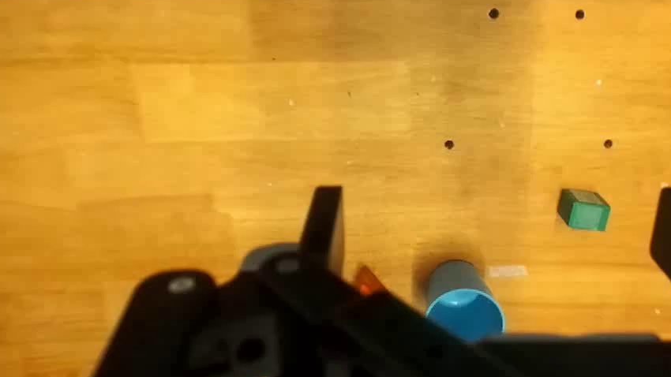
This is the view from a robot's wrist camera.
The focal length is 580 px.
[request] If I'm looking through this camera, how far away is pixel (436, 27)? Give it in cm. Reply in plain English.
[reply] Pixel (436, 27) sits about 54.3 cm away.
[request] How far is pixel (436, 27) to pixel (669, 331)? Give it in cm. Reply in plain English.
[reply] They're about 41.8 cm apart.
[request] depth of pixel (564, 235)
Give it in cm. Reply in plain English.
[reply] Approximately 58.9 cm.
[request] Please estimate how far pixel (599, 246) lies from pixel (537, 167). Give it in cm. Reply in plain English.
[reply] 11.2 cm
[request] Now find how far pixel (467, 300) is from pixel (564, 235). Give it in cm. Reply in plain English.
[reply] Approximately 12.3 cm.
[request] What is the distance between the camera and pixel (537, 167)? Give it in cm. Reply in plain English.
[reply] It's 57.1 cm away.
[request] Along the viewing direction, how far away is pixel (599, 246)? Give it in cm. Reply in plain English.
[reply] 58.8 cm or so.
